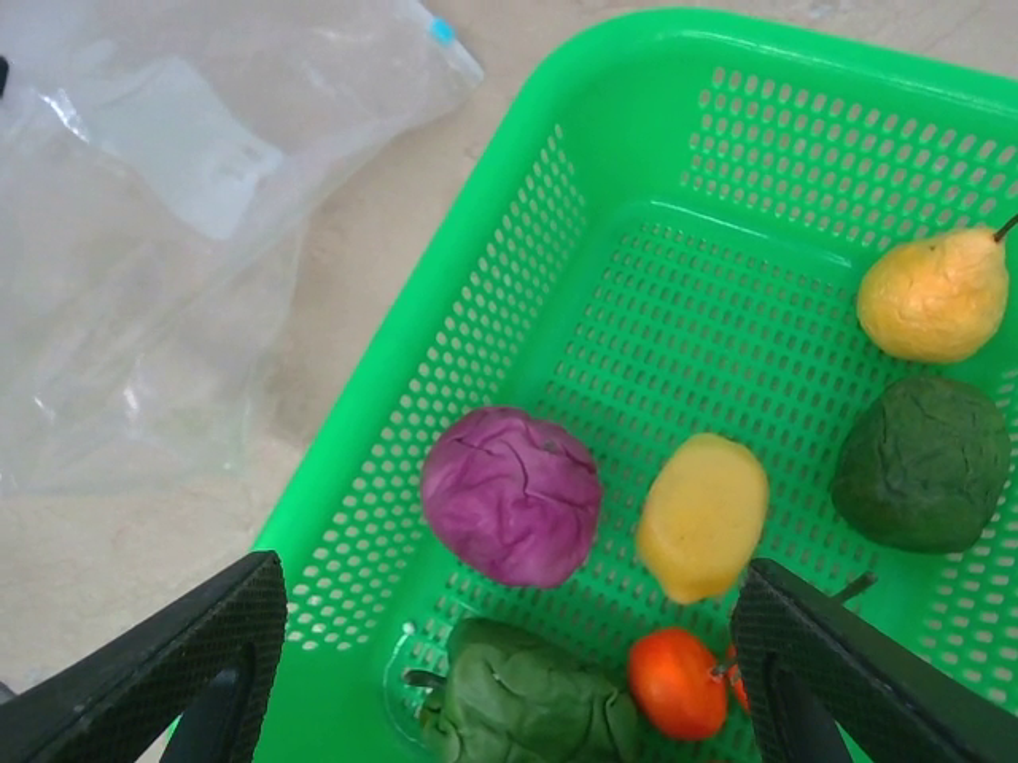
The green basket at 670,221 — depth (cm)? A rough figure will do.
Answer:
The camera is 34 centimetres from the green basket at 670,221.
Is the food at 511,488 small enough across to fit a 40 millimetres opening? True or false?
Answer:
false
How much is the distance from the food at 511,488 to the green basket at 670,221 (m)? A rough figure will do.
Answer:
0.18 metres
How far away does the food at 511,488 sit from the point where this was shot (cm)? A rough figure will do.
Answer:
Roughly 24 centimetres from the viewpoint.
